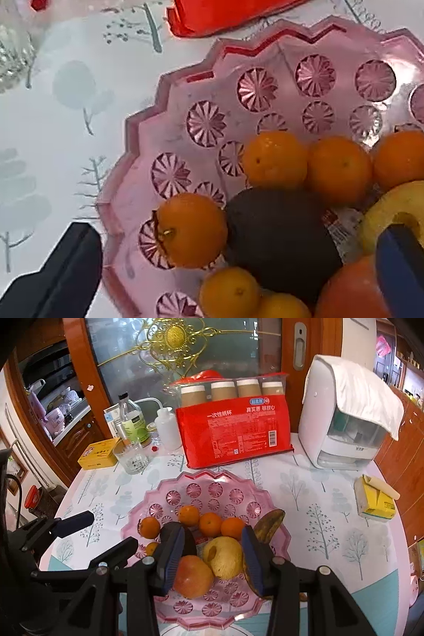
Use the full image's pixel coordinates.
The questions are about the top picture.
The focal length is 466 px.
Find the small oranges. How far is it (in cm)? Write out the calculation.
Pixel: (337, 169)
Opposite edges: (340, 137), (340, 207)
Span in the image = 207 − 137 = 70 px
Real span ≈ 4.5 cm
Distance from the camera = focal length × real span ÷ span in the image = 466 × 4.5 ÷ 70 = 30.0 cm
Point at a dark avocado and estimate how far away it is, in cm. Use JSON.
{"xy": [277, 253], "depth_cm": 23.5}
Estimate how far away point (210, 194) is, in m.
0.288
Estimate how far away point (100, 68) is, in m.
0.381
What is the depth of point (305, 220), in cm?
24.6
